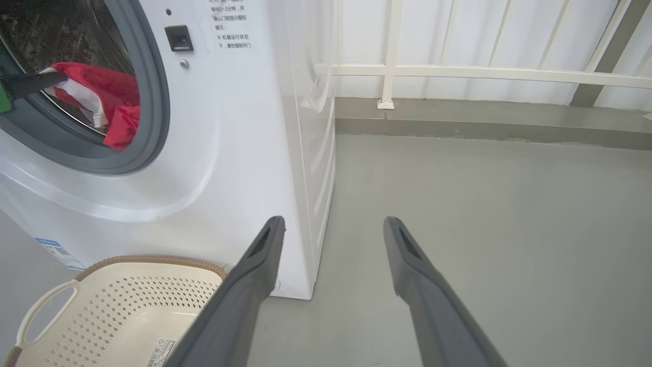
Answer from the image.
[INFO] depth to the pale railing at 458,74: 103.9cm
[INFO] the pale railing at 458,74 distance from the spot at 519,139: 37.2cm
[INFO] the spot at 141,245 distance from viewpoint: 44.8cm
